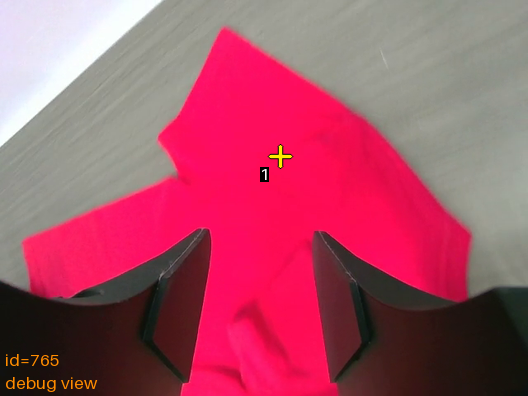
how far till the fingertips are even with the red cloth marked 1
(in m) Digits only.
0.159
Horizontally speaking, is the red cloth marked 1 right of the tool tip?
Yes.
